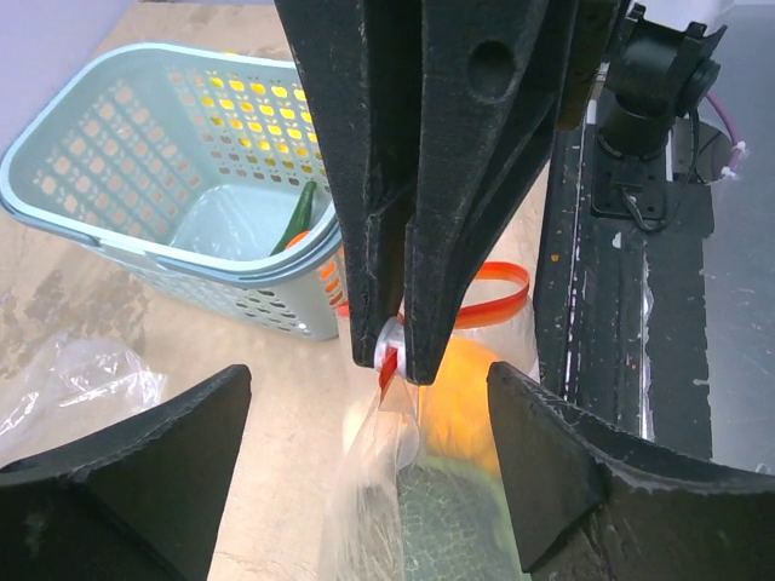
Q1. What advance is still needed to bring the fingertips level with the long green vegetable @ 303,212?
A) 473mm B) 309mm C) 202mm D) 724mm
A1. B

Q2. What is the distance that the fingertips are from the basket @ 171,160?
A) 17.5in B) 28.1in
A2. A

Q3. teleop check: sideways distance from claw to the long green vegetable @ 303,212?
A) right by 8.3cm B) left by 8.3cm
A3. B

